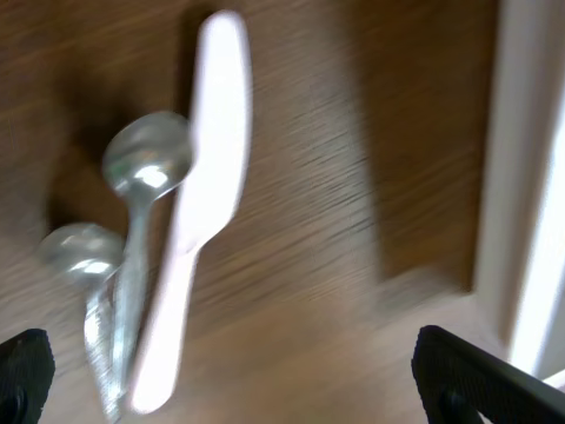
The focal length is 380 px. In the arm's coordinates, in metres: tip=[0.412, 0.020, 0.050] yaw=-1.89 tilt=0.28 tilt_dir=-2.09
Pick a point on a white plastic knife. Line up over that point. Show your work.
White plastic knife: at (208, 193)
Going straight down, the gripper lands at: (190, 226)
Gap right in the image ≈ 0.007 m
Gap up in the image ≈ 0.013 m
Image right, in the arm's axes = (cos(yaw), sin(yaw)) = (cos(-1.89), sin(-1.89)) = (-0.314, -0.949)
Image up, in the arm's axes = (-sin(yaw), cos(yaw)) = (0.949, -0.314)
Move = gap right × image right + gap up × image up = 0.007 × (-0.314, -0.949) + 0.013 × (0.949, -0.314) = (0.010, -0.011) m
New position = tip + move = (0.412, 0.020) + (0.010, -0.011) = (0.422, 0.009) m
Length of the move = √(0.010² + (-0.011)²) = 0.015 m
Lined up before moving (within 0.02 m)? 0.015 < 0.02, so yes
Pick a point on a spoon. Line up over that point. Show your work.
Spoon: at (148, 152)
Going straight down, the gripper lands at: (190, 226)
Gap right in the image ≈ -0.013 m
Gap up in the image ≈ 0.036 m
Image right, in the arm's axes = (cos(yaw), sin(yaw)) = (cos(-1.89), sin(-1.89)) = (-0.314, -0.949)
Image up, in the arm's axes = (-sin(yaw), cos(yaw)) = (0.949, -0.314)
Move = gap right × image right + gap up × image up = -0.013 × (-0.314, -0.949) + 0.036 × (0.949, -0.314) = (0.038, 0.001) m
New position = tip + move = (0.412, 0.020) + (0.038, 0.001) = (0.450, 0.021) m
Length of the move = √(0.038² + 0.001²) = 0.038 m
Lined up before moving (within 0.02 m)? 0.038 ≥ 0.02, so no
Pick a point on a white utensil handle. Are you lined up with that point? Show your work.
White utensil handle: at (159, 349)
Going straight down, the gripper lands at: (190, 226)
Gap right in the image ≈ -0.017 m
Gap up in the image ≈ -0.064 m
Image right, in the arm's axes = (cos(yaw), sin(yaw)) = (cos(-1.89), sin(-1.89)) = (-0.314, -0.949)
Image up, in the arm's axes = (-sin(yaw), cos(yaw)) = (0.949, -0.314)
Move = gap right × image right + gap up × image up = -0.017 × (-0.314, -0.949) + (-0.064) × (0.949, -0.314) = (-0.055, 0.036) m
New position = tip + move = (0.412, 0.020) + (-0.055, 0.036) = (0.357, 0.056) m
Length of the move = √((-0.055)² + 0.036²) = 0.066 m
Lined up (within 0.02 m)? 0.066 ≥ 0.02, so no
